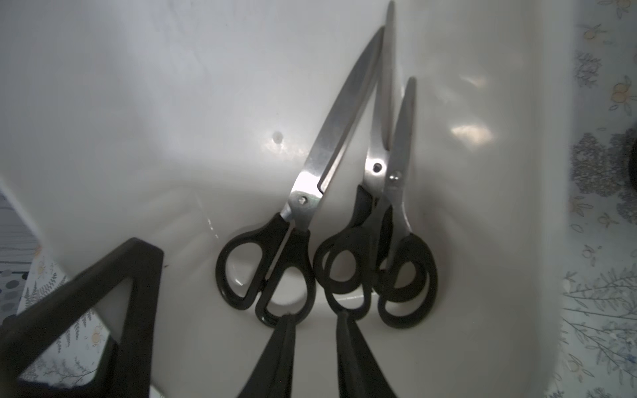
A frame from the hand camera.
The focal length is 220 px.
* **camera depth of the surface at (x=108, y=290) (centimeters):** 9.4
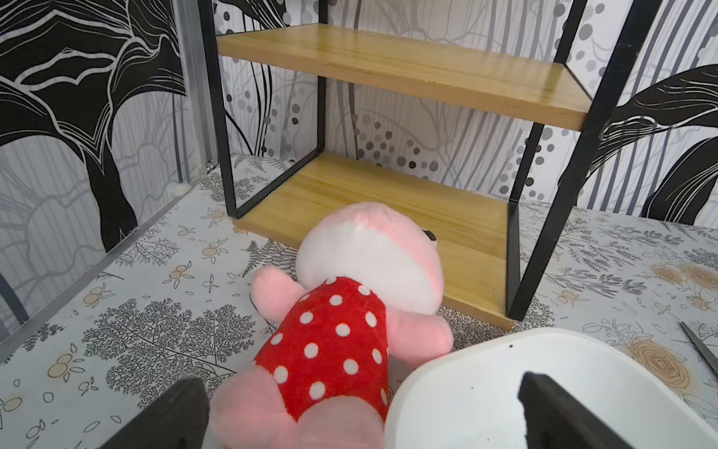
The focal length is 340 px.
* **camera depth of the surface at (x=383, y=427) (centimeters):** 16.5
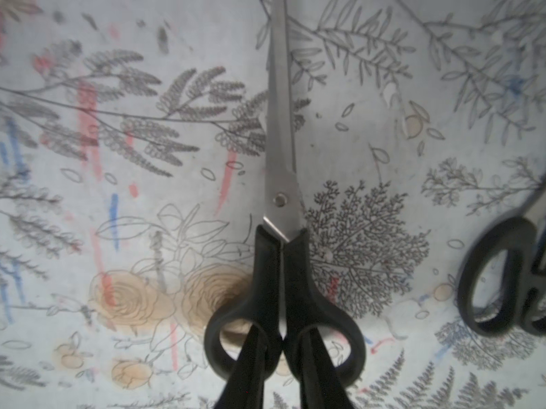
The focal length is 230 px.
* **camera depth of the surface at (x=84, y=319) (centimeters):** 10.3
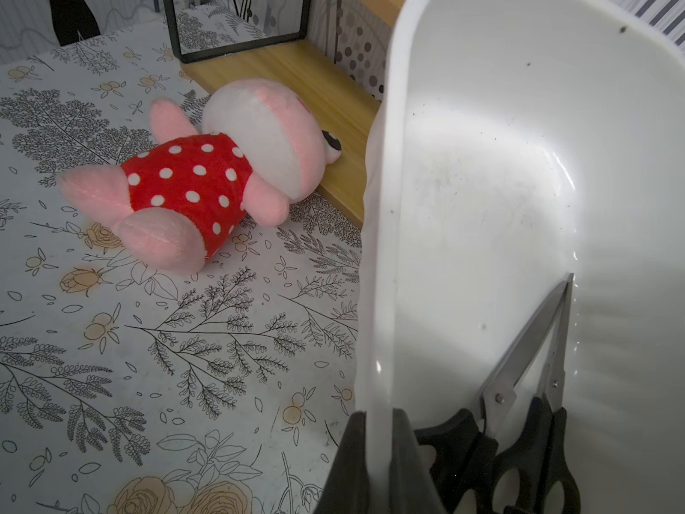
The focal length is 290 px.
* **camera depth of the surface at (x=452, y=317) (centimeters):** 12.9
